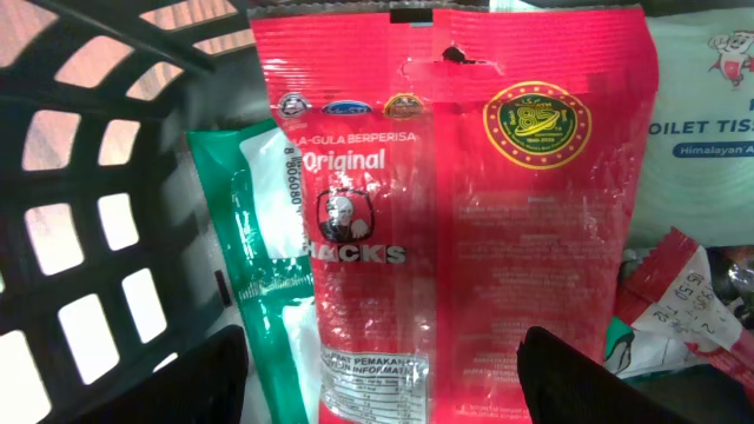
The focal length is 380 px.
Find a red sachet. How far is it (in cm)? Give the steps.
Location: (469, 145)
Edge pixels: (305, 217), (629, 215)
Apparent size = sqrt((629 - 305)**2 + (217 - 215)**2) = 324 px
Physical size ~ 9.5 cm
Depth = focal length * physical size / apparent size = 380 * 9.5 / 324 = 11.1 cm
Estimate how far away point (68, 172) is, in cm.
11.4
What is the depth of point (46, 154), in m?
0.106
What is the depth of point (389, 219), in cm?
11.1
